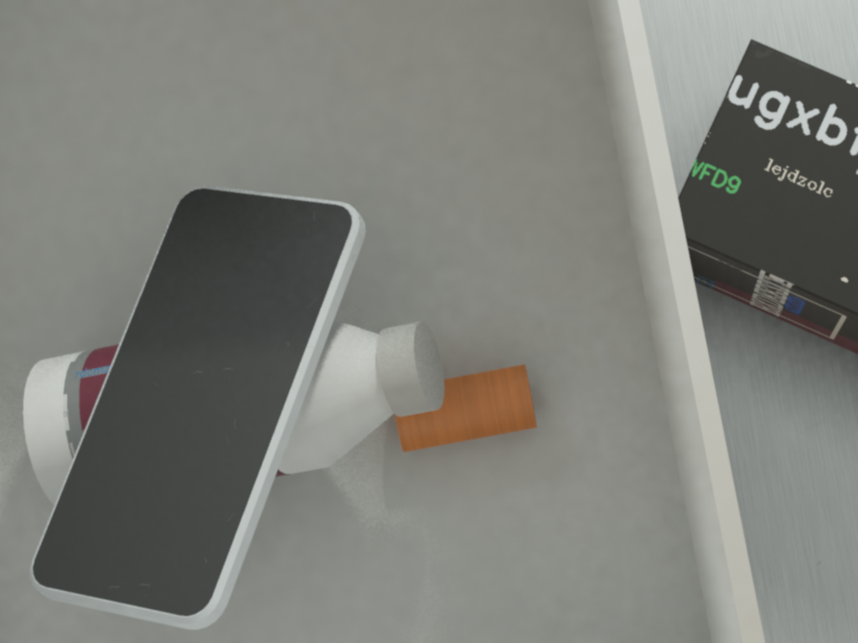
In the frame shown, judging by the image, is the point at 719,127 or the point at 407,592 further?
the point at 407,592

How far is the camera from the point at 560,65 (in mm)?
1010

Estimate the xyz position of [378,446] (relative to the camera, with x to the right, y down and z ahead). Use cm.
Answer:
(-1.8, 4.4, 99.5)

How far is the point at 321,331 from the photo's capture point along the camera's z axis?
36.05 inches

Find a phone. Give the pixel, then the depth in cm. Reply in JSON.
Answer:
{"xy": [198, 406], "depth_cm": 91.8}

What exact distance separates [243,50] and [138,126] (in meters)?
0.047

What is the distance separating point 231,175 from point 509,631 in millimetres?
191

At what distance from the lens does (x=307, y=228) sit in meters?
0.935

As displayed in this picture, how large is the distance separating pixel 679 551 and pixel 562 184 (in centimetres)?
13.7

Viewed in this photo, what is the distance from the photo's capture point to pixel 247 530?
0.892 m

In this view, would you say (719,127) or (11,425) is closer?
(719,127)

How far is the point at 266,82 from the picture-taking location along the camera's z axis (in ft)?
3.333

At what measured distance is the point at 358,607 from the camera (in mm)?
988

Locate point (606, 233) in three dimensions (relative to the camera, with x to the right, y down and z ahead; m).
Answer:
(0.063, -0.031, 1.000)

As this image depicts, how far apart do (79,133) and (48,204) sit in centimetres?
2.8

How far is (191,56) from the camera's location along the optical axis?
101.9 cm

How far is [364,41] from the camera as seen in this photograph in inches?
39.98

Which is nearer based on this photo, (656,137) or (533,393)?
(656,137)
